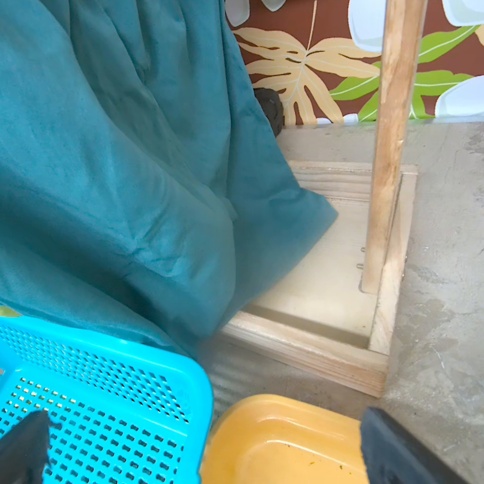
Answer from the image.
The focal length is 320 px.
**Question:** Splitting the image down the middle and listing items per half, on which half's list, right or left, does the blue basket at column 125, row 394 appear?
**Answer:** Left

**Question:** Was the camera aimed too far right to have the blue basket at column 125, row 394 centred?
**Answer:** Yes

